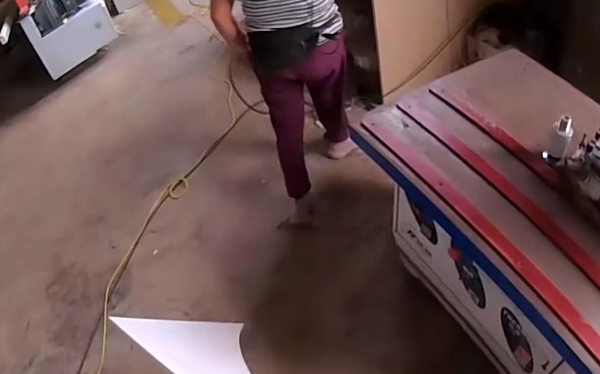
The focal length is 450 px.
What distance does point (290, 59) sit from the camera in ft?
5.099

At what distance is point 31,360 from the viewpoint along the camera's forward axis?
6.098 ft

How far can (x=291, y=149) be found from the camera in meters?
1.879

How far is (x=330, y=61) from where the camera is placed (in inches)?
63.09

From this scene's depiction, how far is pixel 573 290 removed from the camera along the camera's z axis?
0.799 meters

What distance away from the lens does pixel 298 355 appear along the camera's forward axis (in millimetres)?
1704

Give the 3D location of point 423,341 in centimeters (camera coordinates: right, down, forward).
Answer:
(49.3, 61.4, 165.2)

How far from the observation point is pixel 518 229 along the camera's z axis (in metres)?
0.928

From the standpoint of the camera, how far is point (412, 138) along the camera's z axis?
1181 mm

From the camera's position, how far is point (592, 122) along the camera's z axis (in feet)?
3.781

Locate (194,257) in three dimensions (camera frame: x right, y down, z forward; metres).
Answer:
(-0.510, 0.322, 2.066)

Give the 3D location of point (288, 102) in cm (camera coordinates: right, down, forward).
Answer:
(-5.0, -33.9, 176.4)
